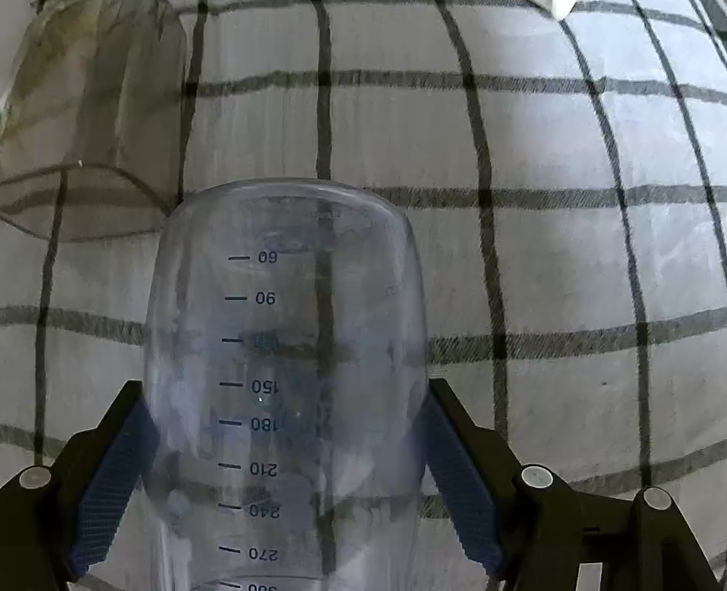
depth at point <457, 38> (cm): 17.2
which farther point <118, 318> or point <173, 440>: point <118, 318>
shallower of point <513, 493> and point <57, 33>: point <513, 493>
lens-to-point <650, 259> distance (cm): 15.3
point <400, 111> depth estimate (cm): 16.5
